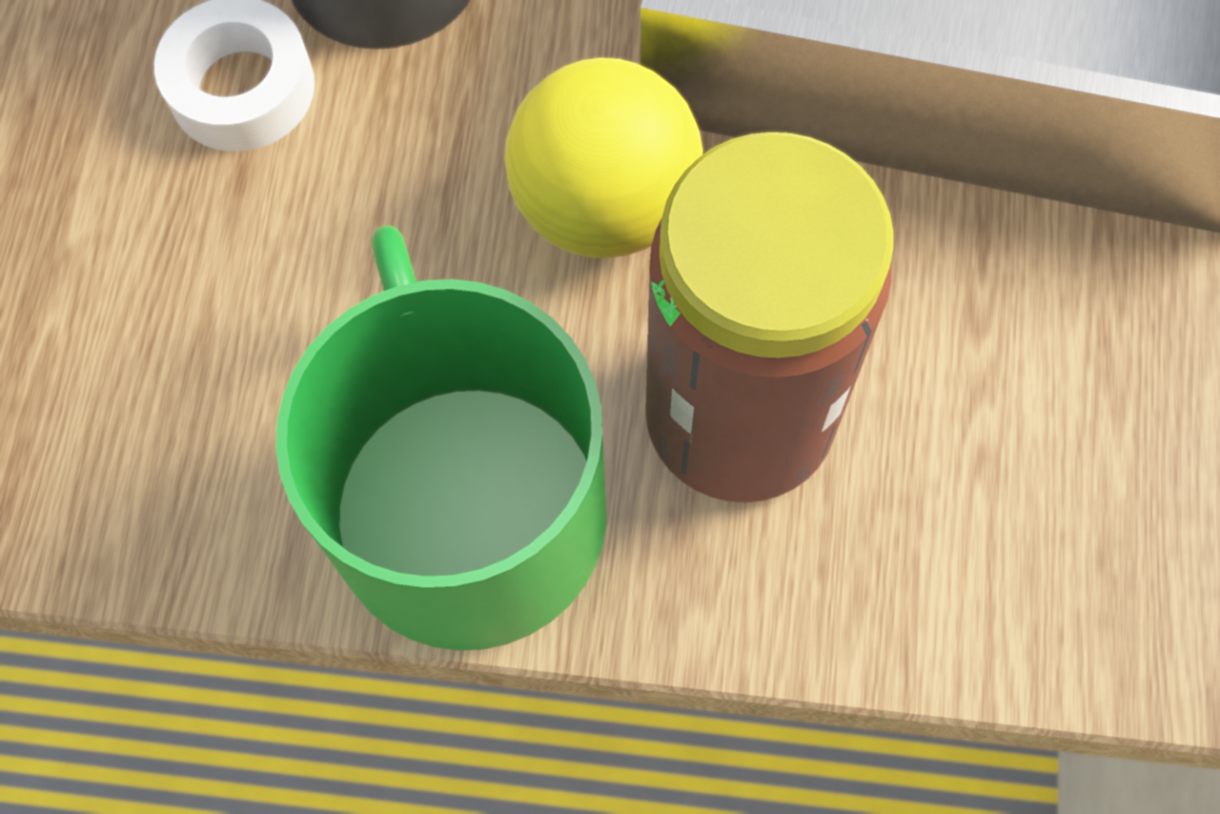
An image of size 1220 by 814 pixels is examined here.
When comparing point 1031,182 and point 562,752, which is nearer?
point 1031,182

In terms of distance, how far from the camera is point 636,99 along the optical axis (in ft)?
1.582

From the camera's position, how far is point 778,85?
1.683ft

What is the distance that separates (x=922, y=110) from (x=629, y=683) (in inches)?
8.43

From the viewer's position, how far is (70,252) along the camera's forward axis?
0.538m

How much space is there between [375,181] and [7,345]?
14.0 cm

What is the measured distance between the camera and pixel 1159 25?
56.2cm

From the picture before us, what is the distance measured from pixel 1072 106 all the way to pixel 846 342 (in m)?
0.151

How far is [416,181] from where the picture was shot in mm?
546

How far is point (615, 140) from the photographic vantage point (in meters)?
0.477

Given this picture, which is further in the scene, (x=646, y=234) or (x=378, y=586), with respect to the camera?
(x=646, y=234)

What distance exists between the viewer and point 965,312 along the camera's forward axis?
525 mm

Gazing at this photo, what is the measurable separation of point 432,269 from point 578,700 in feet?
2.910

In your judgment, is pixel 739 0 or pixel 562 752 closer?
pixel 739 0

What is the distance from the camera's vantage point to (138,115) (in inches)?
21.93

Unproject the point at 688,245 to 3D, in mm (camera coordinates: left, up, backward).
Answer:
(-20, 41, -382)

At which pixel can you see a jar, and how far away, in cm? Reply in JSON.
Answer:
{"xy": [762, 312], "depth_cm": 37.6}

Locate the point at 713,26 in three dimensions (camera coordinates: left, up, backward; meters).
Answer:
(-0.034, 0.124, -0.490)
